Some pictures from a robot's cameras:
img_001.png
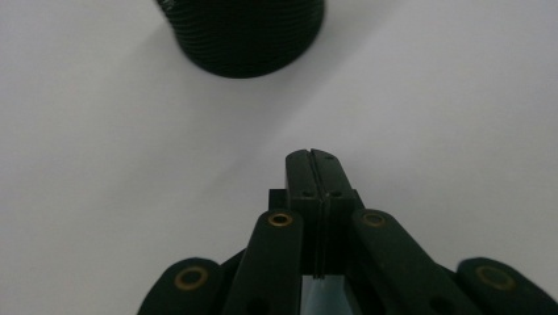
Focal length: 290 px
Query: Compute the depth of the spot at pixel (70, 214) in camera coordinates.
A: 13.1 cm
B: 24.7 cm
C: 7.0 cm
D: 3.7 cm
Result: A
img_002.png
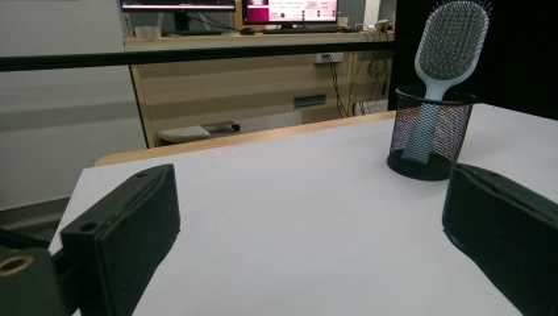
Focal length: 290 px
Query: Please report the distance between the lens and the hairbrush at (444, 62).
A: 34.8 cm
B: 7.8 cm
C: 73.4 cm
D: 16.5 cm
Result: A
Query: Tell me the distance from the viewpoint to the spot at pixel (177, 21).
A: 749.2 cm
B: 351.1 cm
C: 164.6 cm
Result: C
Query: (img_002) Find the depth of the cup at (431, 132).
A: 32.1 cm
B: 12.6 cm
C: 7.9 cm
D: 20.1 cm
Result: A
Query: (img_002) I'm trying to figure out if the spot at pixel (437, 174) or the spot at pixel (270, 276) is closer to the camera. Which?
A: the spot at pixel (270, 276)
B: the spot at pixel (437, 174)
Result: A
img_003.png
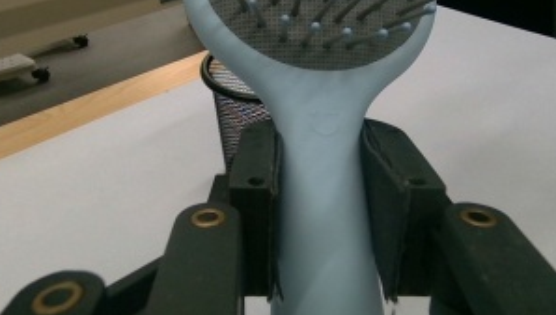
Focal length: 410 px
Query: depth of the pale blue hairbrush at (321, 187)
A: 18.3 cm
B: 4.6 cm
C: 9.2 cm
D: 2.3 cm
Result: C
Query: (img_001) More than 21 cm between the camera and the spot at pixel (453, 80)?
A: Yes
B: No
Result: B
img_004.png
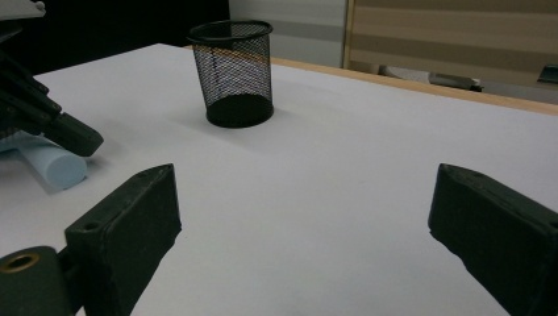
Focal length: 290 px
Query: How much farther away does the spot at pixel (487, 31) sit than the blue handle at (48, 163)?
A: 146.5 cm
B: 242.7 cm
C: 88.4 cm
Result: C
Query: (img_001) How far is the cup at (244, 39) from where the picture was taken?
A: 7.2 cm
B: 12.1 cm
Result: B
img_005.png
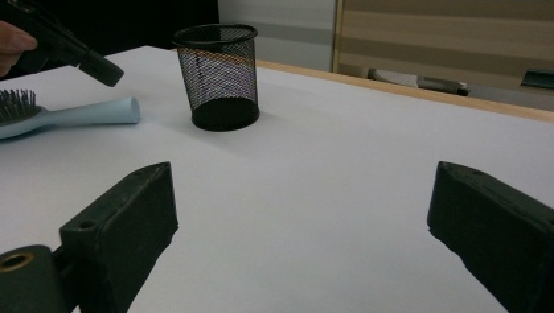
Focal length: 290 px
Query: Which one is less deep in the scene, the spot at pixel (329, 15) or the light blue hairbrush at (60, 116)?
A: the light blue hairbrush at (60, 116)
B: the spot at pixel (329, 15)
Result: A
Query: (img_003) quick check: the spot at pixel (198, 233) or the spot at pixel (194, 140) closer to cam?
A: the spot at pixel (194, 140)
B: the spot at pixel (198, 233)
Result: B
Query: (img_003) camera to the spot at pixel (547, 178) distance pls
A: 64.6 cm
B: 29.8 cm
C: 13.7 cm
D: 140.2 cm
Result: B
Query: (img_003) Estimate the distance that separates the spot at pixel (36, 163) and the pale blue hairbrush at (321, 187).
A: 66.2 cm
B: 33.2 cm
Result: B
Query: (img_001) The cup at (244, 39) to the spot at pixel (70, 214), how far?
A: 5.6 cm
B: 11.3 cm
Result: B
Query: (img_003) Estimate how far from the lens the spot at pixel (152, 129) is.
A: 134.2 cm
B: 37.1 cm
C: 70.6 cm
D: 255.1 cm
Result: B
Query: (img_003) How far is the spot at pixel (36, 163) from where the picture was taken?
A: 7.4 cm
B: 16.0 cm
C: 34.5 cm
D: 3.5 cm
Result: C
